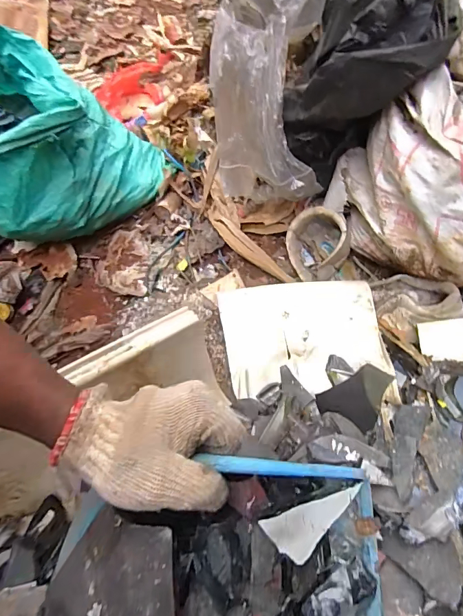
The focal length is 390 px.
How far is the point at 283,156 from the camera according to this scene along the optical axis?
62.0cm

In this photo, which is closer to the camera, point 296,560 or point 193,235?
point 296,560

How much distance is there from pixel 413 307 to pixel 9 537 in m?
0.613

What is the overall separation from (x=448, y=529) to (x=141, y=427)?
421mm

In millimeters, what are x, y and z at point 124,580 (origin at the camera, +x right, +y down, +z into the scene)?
(-64, 179, 304)

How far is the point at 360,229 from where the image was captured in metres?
0.658

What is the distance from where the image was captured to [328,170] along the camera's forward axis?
0.651m

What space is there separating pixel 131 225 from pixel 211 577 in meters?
0.753

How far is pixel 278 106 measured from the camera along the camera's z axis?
22.97 inches

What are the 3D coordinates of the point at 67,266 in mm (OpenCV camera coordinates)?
(-332, -104, 924)

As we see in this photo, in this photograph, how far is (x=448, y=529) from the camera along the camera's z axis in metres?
0.467

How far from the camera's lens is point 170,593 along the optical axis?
11.10 inches

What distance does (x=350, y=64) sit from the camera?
1.404ft

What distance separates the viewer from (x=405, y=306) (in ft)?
1.992

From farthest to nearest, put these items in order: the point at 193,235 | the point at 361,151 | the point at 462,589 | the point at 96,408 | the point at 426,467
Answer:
the point at 193,235 > the point at 361,151 > the point at 426,467 > the point at 462,589 > the point at 96,408

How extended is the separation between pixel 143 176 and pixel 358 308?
0.577 m

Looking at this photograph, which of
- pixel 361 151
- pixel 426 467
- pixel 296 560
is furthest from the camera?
pixel 361 151

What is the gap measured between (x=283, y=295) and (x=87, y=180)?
18.54 inches

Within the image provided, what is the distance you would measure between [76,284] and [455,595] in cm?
84.4

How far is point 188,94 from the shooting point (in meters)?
1.011

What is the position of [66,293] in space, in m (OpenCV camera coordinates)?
(-0.328, -0.044, 0.914)

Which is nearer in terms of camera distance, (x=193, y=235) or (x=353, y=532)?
(x=353, y=532)

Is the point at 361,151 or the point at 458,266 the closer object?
the point at 458,266
